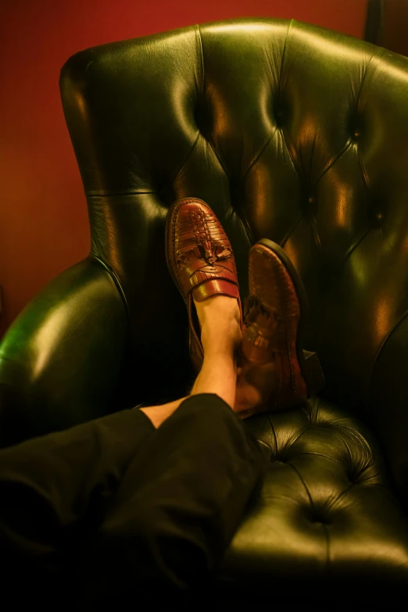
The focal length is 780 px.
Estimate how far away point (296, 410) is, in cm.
134.0
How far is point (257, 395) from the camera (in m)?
1.306
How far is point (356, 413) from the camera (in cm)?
137.6
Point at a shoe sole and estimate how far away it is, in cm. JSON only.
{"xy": [301, 354], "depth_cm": 126.6}
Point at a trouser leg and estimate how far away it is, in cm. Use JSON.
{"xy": [177, 503], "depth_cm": 95.9}
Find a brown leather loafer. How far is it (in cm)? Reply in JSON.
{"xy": [276, 332], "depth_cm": 126.0}
